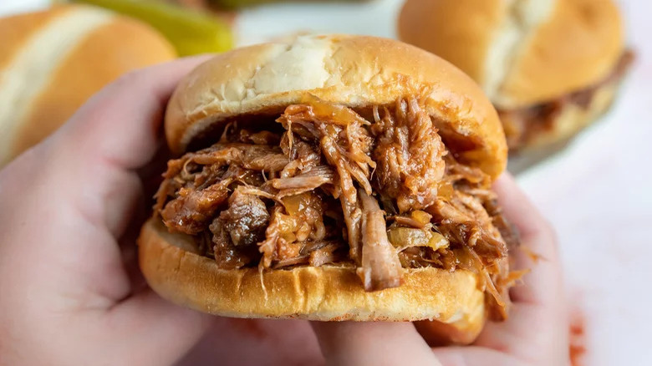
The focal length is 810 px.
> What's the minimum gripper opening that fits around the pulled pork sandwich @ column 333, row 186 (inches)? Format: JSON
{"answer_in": 3.9}
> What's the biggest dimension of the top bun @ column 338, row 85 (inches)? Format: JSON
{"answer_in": 3.7}
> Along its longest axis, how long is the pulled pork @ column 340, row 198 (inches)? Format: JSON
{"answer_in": 4.1}
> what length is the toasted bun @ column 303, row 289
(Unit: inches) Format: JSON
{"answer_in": 4.0}
